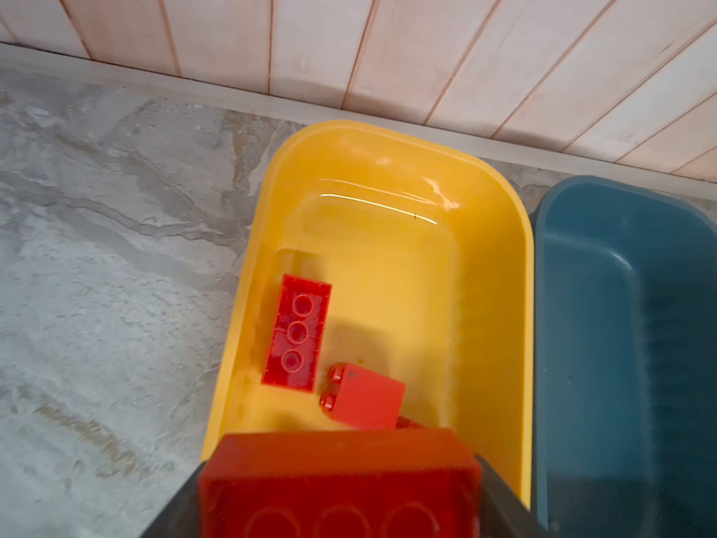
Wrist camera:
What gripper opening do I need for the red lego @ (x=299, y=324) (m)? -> 0.030 meters.
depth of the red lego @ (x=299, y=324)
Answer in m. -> 0.219 meters.
